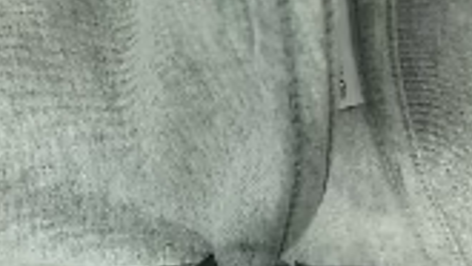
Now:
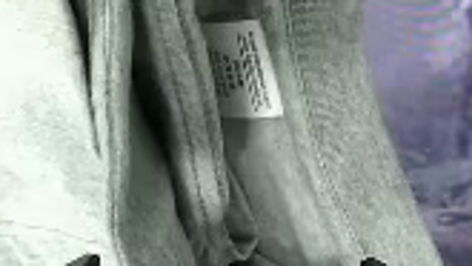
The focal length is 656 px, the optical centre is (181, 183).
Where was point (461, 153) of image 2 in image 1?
out of view
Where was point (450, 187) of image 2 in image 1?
out of view
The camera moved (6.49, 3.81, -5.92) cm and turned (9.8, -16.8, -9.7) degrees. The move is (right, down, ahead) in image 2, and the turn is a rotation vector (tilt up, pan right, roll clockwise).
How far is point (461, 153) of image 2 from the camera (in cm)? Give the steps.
In image 1: out of view, so can't triangulate
Estimated depth ≈ 17.8 cm
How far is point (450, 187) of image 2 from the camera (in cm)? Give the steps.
In image 1: out of view, so can't triangulate
Estimated depth ≈ 18.3 cm
